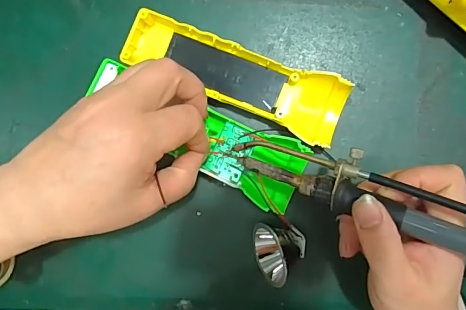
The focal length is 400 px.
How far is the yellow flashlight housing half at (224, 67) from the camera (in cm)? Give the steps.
Edge pixels: (128, 33), (341, 116)
Real span ≈ 16.8 cm
Span in pixels = √((341 - 128)² + (116 - 33)²) = 229 px
Distance from the camera = focal length · real span / span in pixels = 400 · 16.8 / 229 = 29.3 cm
